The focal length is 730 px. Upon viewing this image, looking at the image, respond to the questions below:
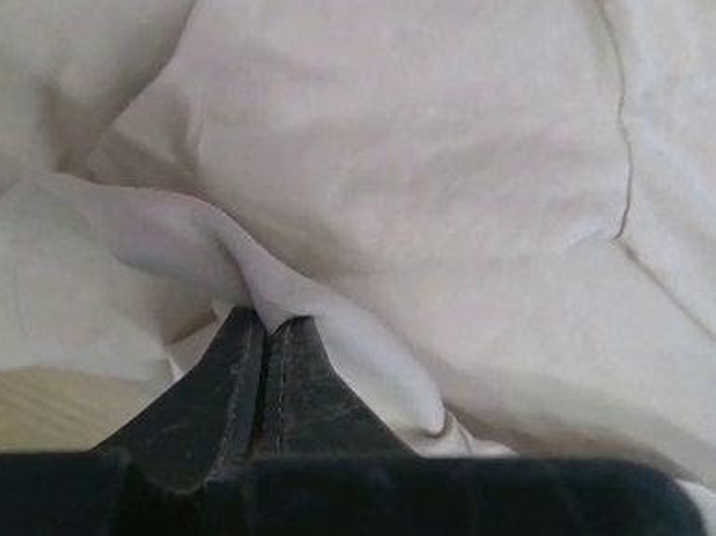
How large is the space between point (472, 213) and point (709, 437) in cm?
20.4

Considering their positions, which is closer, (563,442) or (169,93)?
(169,93)

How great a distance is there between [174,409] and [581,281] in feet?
0.837

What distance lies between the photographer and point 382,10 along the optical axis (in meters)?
0.241

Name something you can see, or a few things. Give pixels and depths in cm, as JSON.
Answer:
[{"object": "cloth", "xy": [446, 85], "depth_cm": 26.0}]

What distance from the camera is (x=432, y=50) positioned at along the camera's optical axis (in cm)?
25.3

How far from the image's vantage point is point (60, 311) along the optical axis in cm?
22.4

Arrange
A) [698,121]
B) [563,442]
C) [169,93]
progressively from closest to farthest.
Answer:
[169,93], [698,121], [563,442]

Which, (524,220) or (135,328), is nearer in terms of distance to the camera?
(135,328)

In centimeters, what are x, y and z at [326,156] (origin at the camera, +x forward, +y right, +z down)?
(25.3, -1.1, -3.9)

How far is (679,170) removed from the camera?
314 mm

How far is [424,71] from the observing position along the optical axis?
25.5 cm

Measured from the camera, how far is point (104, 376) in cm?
24.0

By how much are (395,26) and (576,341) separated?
6.48 inches

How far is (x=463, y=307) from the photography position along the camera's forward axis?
0.980ft

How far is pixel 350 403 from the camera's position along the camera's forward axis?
0.310ft

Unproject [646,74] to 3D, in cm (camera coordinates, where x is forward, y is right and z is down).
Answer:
(28.9, 11.3, -7.6)

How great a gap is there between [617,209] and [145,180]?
0.193 meters
